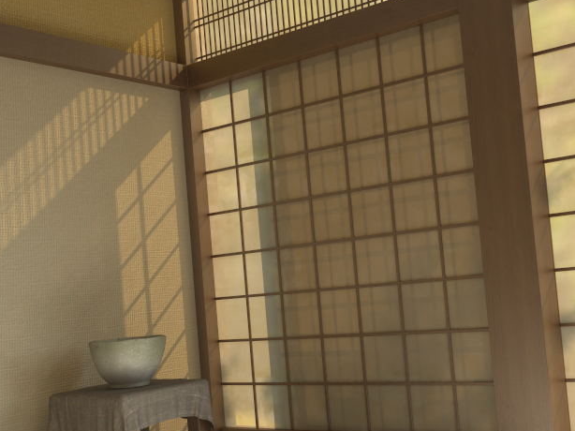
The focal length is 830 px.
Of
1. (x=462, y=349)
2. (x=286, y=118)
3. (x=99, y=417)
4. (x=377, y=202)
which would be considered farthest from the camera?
(x=286, y=118)

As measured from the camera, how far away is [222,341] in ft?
16.0

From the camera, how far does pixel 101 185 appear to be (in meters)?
4.47

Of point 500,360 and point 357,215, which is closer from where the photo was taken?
point 500,360

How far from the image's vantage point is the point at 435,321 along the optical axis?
399 cm

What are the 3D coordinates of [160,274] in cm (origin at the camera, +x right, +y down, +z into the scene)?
(-71, 34, 471)

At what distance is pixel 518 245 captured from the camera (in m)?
3.64

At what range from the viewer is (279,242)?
462 cm

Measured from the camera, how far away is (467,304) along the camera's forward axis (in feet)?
12.7

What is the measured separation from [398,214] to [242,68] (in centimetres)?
128

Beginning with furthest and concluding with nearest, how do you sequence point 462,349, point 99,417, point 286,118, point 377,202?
point 286,118 → point 377,202 → point 462,349 → point 99,417

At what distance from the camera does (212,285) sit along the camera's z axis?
4912mm

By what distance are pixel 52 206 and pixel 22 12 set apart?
0.97 metres

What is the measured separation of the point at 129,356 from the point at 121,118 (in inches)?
57.5

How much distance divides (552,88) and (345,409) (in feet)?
6.29

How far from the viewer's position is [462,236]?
391 cm

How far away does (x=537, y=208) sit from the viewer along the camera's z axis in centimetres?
365

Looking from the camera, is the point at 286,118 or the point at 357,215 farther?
the point at 286,118

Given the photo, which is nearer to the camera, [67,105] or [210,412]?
[210,412]

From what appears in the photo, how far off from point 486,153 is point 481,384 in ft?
3.53

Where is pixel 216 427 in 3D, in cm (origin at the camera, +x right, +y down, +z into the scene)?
(-41, 123, 480)

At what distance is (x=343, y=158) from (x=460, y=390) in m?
1.33

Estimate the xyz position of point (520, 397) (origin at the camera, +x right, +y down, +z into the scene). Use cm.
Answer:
(103, 81, 361)
